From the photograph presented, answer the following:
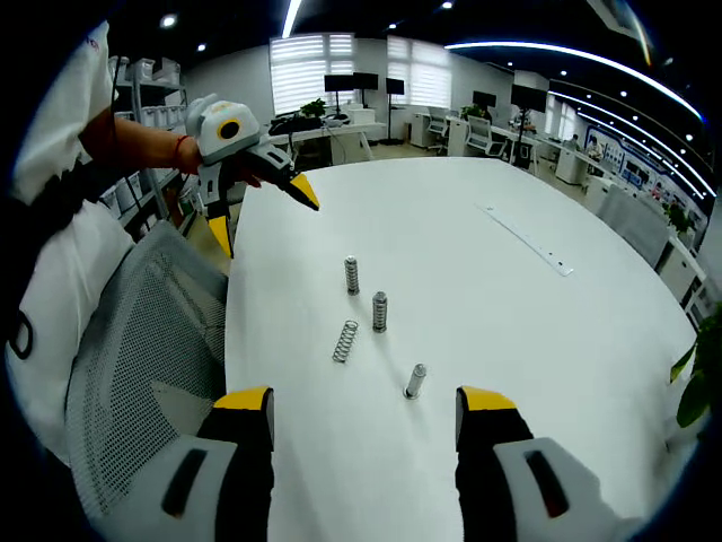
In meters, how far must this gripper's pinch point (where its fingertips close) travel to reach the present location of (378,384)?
0.120

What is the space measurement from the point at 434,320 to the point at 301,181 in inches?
9.38

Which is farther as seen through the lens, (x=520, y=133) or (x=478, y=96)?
(x=478, y=96)

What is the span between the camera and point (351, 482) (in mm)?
157

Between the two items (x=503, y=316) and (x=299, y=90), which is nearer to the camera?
(x=503, y=316)

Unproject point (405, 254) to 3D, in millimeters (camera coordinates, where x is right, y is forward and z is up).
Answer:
(66, 396, 42)

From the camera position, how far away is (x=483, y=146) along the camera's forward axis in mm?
2883

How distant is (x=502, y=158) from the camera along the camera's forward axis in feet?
9.891

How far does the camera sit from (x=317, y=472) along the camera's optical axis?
0.163 meters

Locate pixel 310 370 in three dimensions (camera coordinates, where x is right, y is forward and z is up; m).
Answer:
(-0.062, 0.247, -0.102)

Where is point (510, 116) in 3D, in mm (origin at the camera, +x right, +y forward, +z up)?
(3734, 4214, 4214)

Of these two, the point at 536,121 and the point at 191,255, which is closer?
the point at 191,255

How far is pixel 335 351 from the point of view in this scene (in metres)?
0.263

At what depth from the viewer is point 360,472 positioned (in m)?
0.164

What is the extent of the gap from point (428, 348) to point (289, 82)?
192.11 inches

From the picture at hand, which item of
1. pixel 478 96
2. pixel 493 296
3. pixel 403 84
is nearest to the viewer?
pixel 493 296

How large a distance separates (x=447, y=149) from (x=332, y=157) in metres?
2.212

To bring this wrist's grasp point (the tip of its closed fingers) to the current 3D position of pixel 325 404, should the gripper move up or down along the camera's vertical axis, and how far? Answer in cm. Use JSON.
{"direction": "down", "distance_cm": 6.7}

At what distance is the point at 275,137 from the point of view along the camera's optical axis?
179.2 centimetres

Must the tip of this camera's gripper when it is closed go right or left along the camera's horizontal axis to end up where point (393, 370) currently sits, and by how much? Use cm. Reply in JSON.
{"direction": "right", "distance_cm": 2.5}

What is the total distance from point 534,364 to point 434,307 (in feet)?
0.521

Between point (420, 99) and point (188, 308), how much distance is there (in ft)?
18.515

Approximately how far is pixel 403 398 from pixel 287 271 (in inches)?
10.38

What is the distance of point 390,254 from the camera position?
0.397 m

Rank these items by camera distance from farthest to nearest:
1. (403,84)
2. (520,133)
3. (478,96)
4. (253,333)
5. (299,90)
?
(478,96), (403,84), (299,90), (520,133), (253,333)

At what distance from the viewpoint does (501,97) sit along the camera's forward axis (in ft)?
13.020

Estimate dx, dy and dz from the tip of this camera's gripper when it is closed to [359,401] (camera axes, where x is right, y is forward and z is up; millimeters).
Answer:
(-11, 95, -63)
